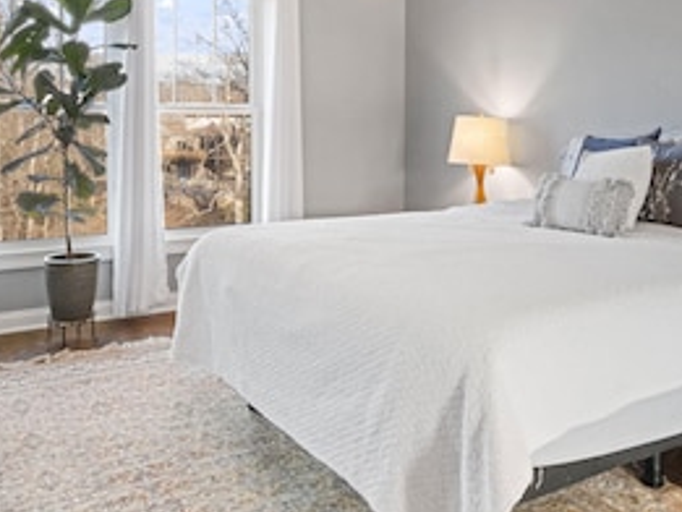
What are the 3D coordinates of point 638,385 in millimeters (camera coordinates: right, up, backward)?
(725, -305, -1774)

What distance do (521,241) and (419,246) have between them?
0.36 meters

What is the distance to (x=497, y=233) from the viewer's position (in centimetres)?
263

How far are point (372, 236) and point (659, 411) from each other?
3.62 ft

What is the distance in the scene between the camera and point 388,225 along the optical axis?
9.37 feet

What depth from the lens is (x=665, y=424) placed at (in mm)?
1935

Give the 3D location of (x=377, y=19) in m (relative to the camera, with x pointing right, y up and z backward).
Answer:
(0.27, 1.72, -5.10)

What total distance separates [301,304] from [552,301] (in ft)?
2.46

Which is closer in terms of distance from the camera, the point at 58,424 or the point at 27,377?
the point at 58,424

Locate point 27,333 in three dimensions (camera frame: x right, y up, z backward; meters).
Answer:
(-1.70, -0.39, -4.26)

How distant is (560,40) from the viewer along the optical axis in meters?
3.91

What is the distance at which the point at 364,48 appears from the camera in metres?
5.09

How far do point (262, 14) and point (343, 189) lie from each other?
1.33 m

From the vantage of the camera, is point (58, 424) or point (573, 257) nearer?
point (573, 257)

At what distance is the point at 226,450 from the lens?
8.70 feet

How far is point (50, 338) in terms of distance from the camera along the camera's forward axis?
4.11m

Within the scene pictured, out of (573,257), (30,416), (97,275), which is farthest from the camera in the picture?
(97,275)

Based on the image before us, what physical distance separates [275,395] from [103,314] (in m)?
2.49

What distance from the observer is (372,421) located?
180cm

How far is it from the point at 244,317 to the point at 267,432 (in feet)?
1.71

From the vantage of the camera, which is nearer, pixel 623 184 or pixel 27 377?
pixel 623 184

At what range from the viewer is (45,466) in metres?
2.59

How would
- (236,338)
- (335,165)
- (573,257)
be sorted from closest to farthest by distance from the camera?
(573,257)
(236,338)
(335,165)
